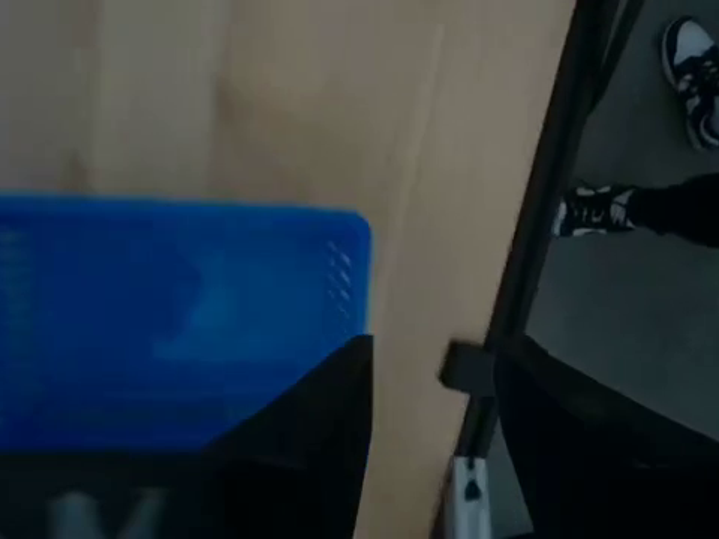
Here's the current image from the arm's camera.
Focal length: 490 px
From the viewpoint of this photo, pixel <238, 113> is 21.2 cm away.
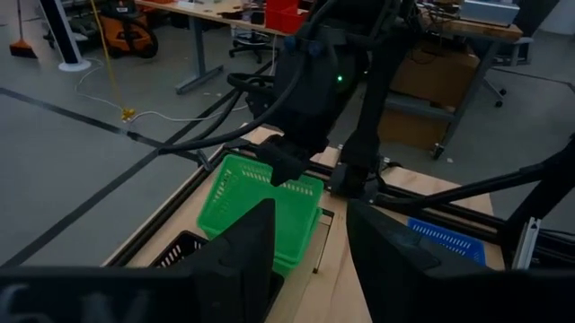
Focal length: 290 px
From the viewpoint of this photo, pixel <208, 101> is 278.0 cm away.
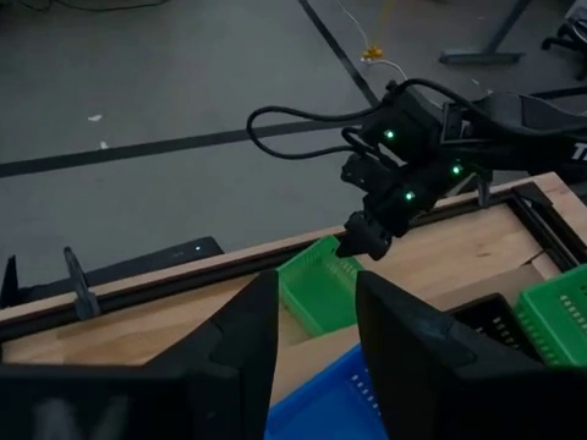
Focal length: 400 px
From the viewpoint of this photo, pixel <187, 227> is 157.4 cm away.
